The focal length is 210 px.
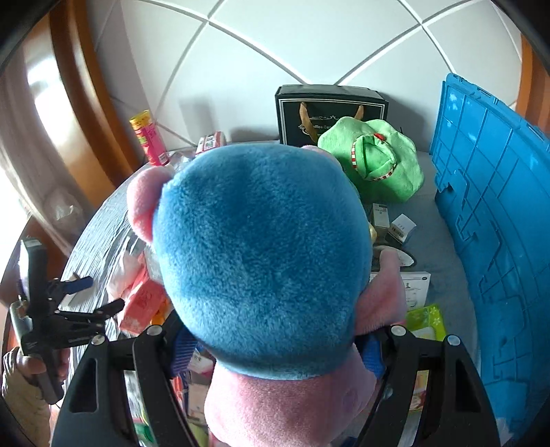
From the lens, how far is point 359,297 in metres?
0.078

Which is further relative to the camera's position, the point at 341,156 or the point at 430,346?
the point at 341,156

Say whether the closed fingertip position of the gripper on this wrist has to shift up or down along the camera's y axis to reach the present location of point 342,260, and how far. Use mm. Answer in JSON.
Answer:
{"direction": "up", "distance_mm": 27}

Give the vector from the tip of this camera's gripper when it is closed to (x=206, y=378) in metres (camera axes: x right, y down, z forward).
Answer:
(-0.097, 0.167, 0.106)

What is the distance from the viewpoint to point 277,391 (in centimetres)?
6.9

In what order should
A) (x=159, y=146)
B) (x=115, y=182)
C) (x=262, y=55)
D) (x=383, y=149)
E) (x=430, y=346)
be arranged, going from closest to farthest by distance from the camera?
1. (x=430, y=346)
2. (x=383, y=149)
3. (x=262, y=55)
4. (x=159, y=146)
5. (x=115, y=182)

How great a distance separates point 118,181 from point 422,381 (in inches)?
43.99

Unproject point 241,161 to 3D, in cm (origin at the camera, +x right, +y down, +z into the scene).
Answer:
(-1.2, -2.6, 7.3)

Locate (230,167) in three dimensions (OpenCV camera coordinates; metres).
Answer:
(-0.016, -0.023, 0.071)

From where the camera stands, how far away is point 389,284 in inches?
3.27

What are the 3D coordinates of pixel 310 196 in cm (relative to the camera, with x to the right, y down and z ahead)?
(1.2, -1.2, 7.1)

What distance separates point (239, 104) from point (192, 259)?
65.4 centimetres

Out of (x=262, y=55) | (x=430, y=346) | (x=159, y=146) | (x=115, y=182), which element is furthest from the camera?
(x=115, y=182)

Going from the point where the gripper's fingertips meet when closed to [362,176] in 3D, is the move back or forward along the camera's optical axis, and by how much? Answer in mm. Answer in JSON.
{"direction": "forward", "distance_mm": 243}

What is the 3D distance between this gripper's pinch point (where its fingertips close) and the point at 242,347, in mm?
61

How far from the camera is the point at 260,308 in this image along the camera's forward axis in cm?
6.7

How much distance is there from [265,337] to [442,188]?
17.01 inches

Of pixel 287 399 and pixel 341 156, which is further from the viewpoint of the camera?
pixel 341 156

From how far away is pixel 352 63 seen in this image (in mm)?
413

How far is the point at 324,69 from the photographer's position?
44.8 centimetres

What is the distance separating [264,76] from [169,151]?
1.480 ft

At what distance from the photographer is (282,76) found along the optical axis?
48.2 cm

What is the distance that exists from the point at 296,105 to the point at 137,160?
680mm

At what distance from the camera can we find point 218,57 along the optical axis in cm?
44.1

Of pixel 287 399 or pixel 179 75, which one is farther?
pixel 179 75

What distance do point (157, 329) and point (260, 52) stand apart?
64.9 centimetres

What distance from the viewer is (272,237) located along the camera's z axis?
67 mm
